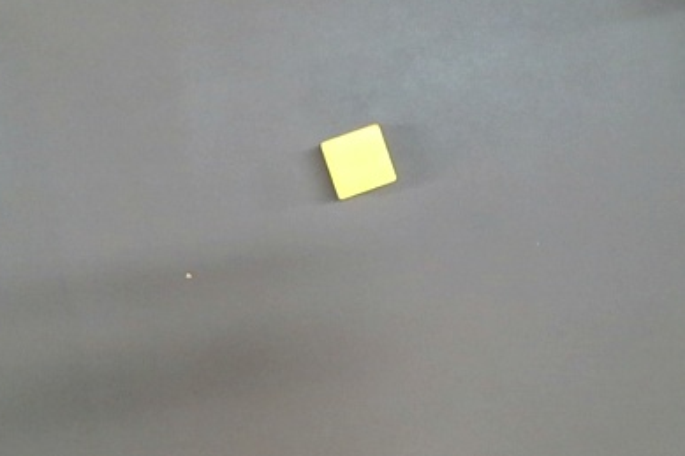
Check whether the width of the yellow block is under 3 centimetres. Answer yes or no. -> No
